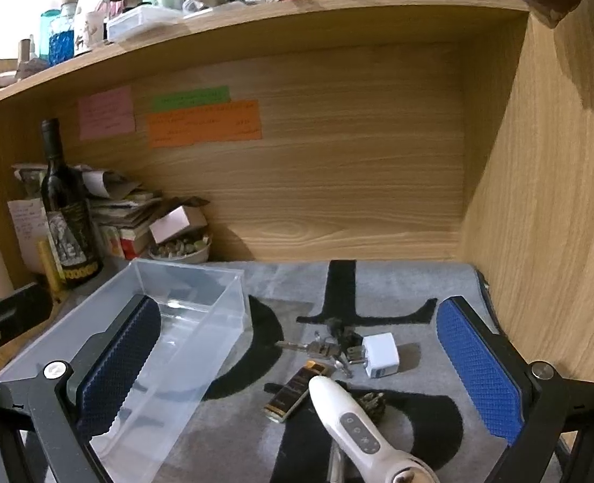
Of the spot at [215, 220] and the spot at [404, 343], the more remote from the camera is the spot at [215, 220].
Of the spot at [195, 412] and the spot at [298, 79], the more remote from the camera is the spot at [298, 79].
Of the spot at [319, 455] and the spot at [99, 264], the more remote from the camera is the spot at [99, 264].
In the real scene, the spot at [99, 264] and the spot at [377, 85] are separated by 0.513 metres, point to point.
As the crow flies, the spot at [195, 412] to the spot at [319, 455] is 0.123 metres.
